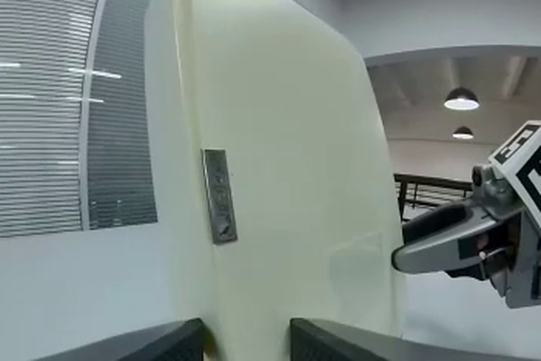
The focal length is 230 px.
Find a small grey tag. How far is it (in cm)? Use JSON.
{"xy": [218, 198], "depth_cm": 9.7}
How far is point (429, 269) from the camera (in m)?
0.175
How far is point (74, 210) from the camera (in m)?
0.862
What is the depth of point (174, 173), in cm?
10.2
